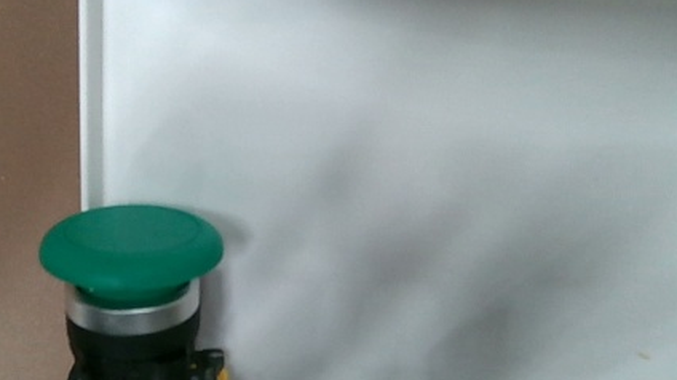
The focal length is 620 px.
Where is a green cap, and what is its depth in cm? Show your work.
Location: (131, 256)
Edges: (40, 256), (221, 256)
Span in pixels = 221 - 40 = 181 px
Actual span ≈ 3.8 cm
Distance = focal length × actual span / span in pixels = 620 × 3.8 / 181 = 13.0 cm
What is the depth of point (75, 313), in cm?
13.3
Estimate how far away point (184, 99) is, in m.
0.15
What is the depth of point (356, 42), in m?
0.14
